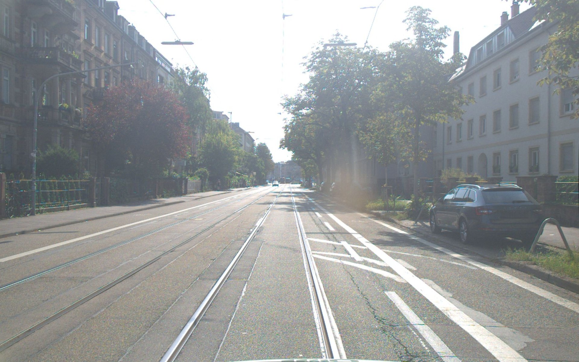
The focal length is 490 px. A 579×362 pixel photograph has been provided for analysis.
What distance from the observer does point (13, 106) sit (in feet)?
95.7

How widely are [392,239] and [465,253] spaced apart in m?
2.77

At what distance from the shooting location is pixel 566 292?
7.14 meters

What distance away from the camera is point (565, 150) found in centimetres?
2742

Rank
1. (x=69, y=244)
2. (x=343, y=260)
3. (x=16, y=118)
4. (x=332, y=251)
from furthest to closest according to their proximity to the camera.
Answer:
(x=16, y=118)
(x=69, y=244)
(x=332, y=251)
(x=343, y=260)

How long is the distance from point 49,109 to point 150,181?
9831 millimetres

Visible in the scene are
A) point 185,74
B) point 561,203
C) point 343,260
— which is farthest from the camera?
point 185,74

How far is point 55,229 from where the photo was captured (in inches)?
649

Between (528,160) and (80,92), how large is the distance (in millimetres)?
30632

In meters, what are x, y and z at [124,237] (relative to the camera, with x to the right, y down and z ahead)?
(-4.63, 1.56, 13.29)

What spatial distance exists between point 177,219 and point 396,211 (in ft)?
30.7

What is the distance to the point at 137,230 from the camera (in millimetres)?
15058

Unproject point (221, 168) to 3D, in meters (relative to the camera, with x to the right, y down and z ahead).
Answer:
(-11.53, -1.48, 76.76)

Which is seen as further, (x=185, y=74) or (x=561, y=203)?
(x=185, y=74)

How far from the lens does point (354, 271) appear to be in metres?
8.46

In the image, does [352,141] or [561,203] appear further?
[352,141]

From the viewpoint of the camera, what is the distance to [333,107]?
46615 millimetres

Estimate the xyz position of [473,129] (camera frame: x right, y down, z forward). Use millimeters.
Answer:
(15004, -3881, 40672)

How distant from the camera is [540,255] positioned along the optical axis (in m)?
9.01

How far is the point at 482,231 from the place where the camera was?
37.0ft

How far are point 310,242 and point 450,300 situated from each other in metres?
6.15

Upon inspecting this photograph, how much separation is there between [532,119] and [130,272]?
29.6 meters
